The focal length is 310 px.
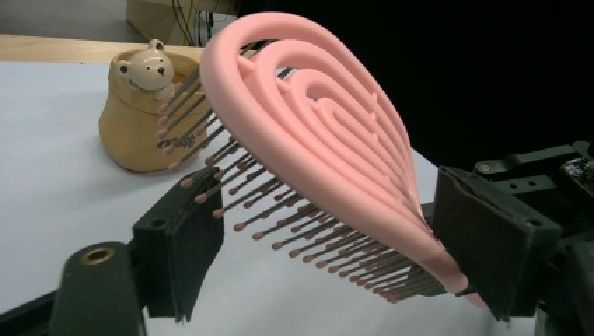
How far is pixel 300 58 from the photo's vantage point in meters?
0.093

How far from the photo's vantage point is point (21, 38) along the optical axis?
0.350 meters

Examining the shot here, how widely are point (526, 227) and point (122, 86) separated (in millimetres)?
233

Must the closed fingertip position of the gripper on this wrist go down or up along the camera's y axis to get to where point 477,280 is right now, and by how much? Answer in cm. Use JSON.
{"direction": "down", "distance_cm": 2.3}

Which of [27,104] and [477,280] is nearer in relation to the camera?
[477,280]

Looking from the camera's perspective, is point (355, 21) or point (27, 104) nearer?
point (27, 104)

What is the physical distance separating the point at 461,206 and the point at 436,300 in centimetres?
23.9

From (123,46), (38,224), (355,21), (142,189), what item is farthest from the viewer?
(355,21)

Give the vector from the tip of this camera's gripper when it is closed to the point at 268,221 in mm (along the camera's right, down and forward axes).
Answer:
(-35, 40, 155)

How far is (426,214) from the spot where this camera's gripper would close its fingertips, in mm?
75

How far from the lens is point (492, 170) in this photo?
6.81 inches

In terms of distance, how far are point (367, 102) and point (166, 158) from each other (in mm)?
191

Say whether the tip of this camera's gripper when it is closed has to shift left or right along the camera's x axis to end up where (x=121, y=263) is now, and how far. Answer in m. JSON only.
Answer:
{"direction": "left", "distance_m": 0.045}

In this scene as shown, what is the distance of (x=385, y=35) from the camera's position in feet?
3.900

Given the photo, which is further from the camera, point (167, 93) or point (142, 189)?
point (142, 189)

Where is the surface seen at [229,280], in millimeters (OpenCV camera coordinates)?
(-48, 79, 213)

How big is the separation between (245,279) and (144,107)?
14.2 centimetres

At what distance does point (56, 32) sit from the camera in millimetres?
1442

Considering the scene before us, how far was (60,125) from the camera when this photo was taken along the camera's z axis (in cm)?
25.4

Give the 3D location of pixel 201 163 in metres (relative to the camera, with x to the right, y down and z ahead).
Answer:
(-0.091, -0.005, 0.287)

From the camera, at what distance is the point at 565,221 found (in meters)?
0.162

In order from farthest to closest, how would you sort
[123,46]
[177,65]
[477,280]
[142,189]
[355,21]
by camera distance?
[355,21] → [123,46] → [177,65] → [142,189] → [477,280]

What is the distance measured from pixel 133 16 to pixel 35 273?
2047 mm

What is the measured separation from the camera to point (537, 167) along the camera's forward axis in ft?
0.561

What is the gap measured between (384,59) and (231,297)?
1210mm

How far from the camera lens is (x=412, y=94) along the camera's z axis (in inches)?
46.56

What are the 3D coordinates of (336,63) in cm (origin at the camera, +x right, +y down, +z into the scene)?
(1.4, -3.6, 10.4)
